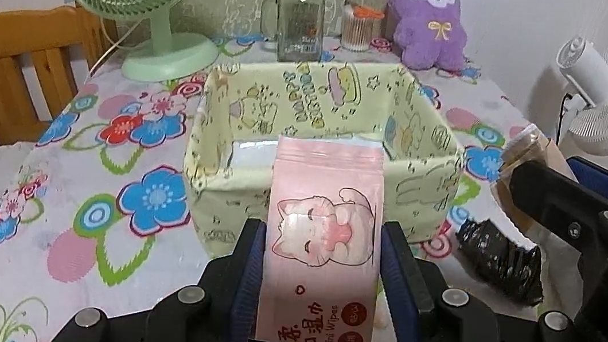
i wonder if the cartoon cat at (317,229) is wider than 1.4cm
Return a boolean. -> True
So which is further, the black plastic-bag roll or the cartoon cat at (317,229)? -> black plastic-bag roll
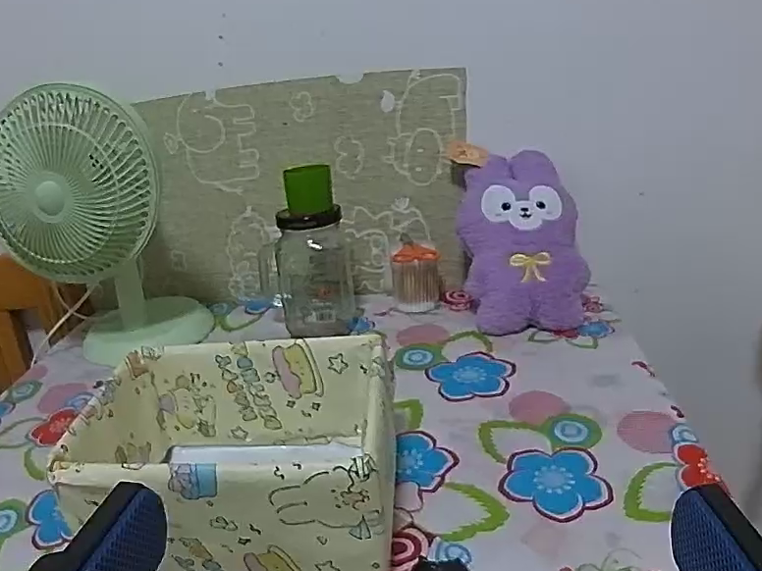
i wonder if the purple plush rabbit is wider than 9.1cm
Return a boolean. -> True
So which is further, the green lid or the green desk fan? -> green lid
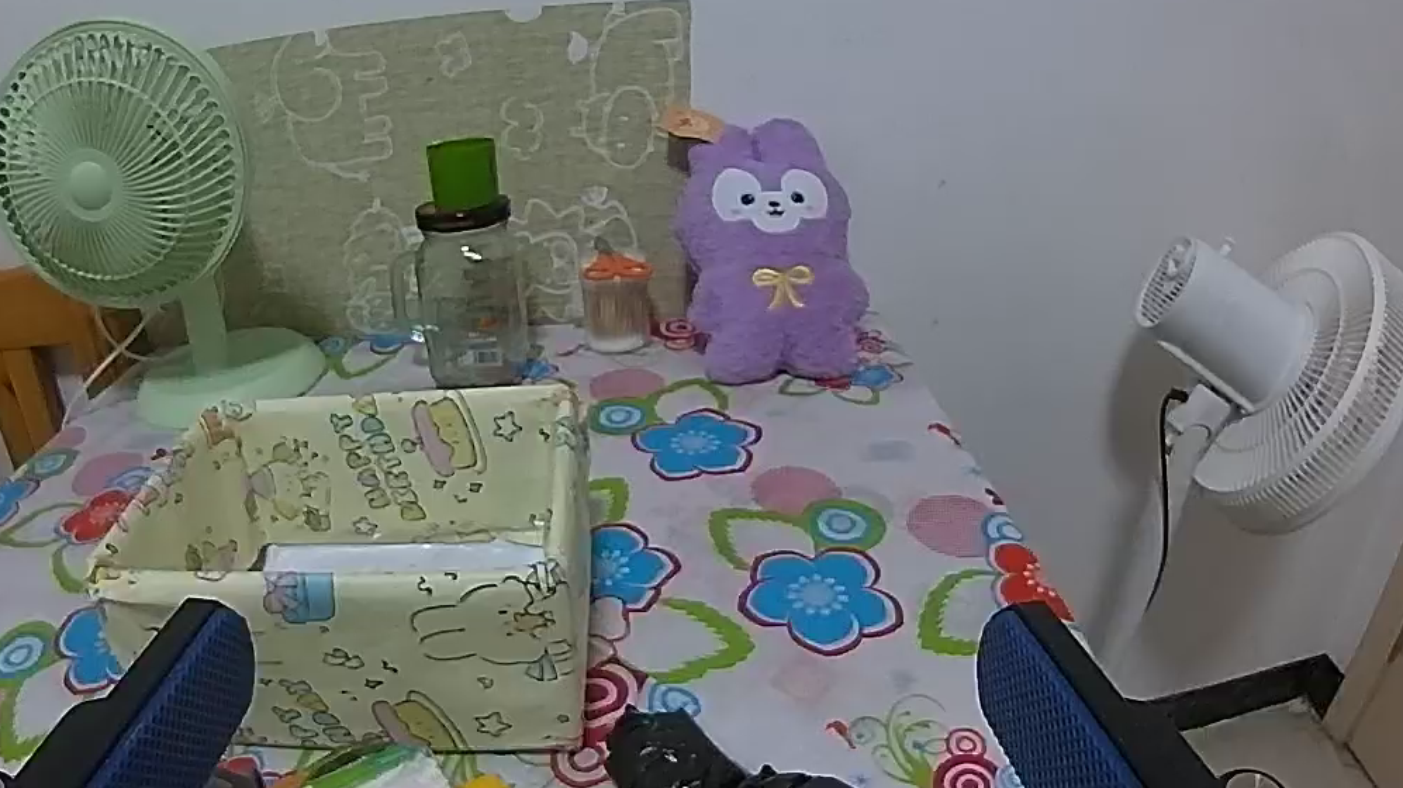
So which is further, the purple plush or the green desk fan at (118,154)? -> purple plush
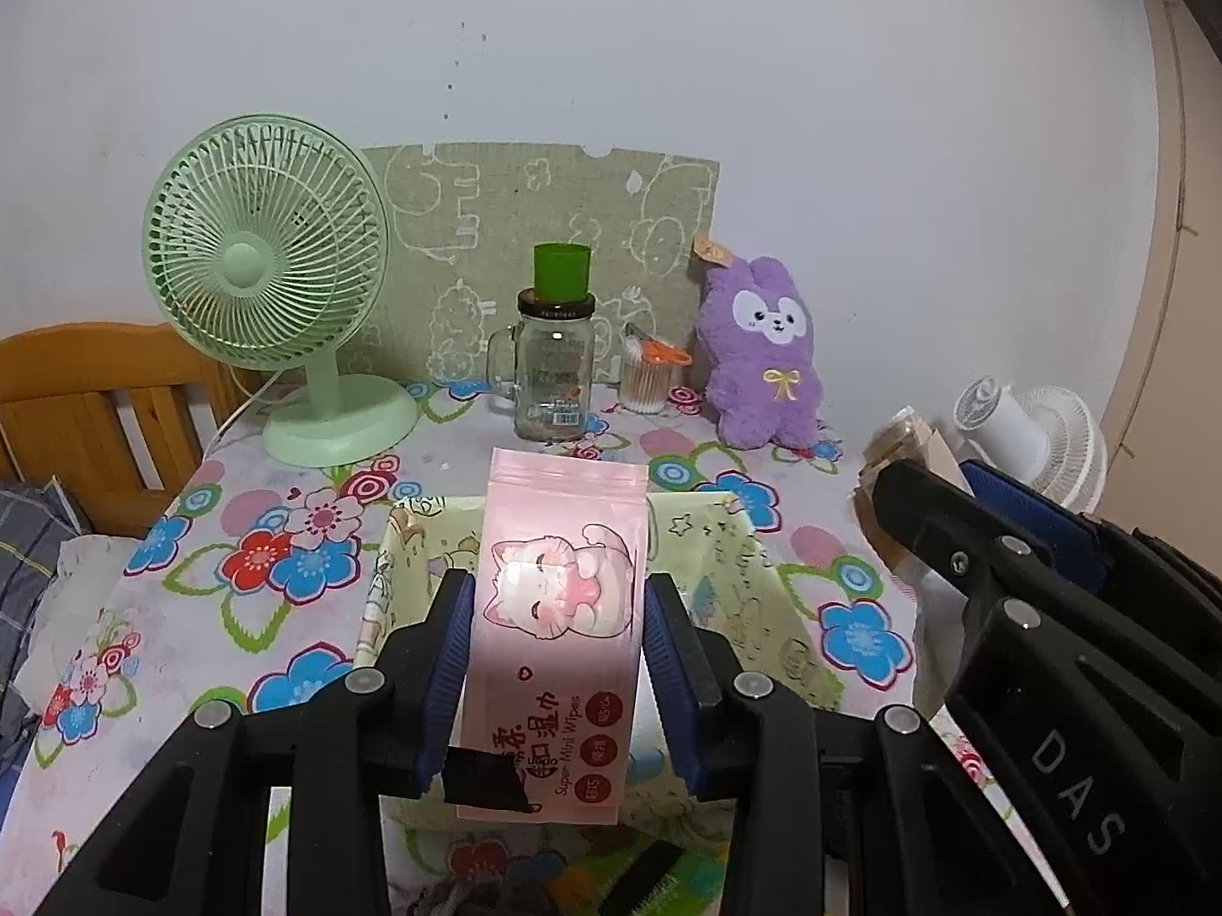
So which is further, the cartoon cat at (550,585) or the floral plastic-looking cloth? -> floral plastic-looking cloth
